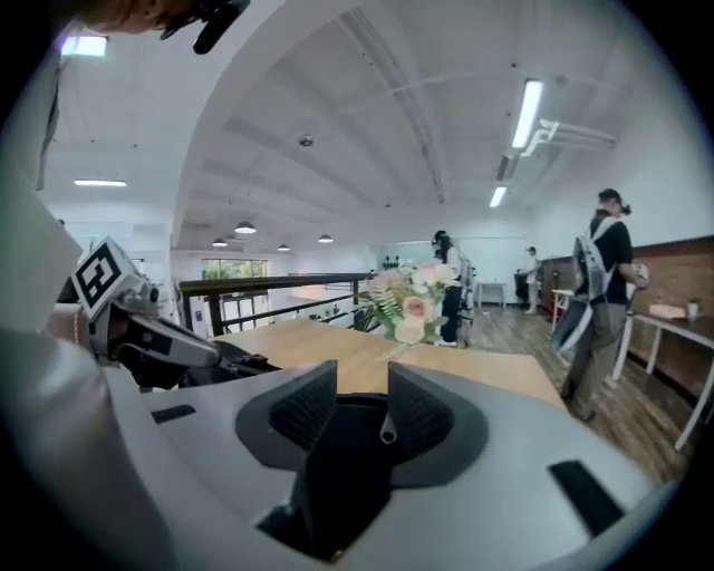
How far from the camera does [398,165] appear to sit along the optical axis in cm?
346.3

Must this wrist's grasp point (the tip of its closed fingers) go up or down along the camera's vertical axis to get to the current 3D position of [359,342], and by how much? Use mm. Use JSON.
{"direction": "down", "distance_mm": 205}

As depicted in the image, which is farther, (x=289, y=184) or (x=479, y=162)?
(x=289, y=184)

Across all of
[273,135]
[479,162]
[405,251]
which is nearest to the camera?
[273,135]

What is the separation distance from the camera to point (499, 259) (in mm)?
4183

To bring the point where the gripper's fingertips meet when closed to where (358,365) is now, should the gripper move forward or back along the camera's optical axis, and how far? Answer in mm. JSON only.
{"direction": "forward", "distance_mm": 384}

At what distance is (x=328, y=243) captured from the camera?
6.211 metres

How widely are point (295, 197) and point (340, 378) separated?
18.018 ft

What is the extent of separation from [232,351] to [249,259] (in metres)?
6.670

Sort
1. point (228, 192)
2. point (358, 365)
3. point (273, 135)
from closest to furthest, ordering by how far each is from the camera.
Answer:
point (358, 365)
point (273, 135)
point (228, 192)

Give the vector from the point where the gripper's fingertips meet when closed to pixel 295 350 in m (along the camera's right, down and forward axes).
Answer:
(-0.232, 0.212, 0.471)

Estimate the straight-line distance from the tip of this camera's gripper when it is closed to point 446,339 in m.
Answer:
2.193

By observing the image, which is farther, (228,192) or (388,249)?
(388,249)

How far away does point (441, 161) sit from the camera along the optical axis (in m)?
3.027

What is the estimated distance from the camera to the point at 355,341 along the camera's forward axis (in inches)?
26.28

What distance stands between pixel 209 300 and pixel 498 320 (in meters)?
4.449

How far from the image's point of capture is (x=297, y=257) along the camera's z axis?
6.229 meters

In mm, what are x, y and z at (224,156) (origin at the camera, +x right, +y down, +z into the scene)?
(-2773, -2548, 2439)

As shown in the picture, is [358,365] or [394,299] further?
[358,365]

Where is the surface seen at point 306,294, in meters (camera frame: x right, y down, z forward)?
(-1.960, 0.566, 6.064)

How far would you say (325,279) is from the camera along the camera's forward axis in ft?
4.654

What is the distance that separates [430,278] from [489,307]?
552.2 centimetres

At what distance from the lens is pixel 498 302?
13.869 ft

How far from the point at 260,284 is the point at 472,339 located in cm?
278.4

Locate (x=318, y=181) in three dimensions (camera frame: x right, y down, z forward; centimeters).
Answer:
(-108.9, -265.5, 408.2)

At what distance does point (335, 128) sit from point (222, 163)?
8.368 ft

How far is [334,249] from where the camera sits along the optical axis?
6167 mm
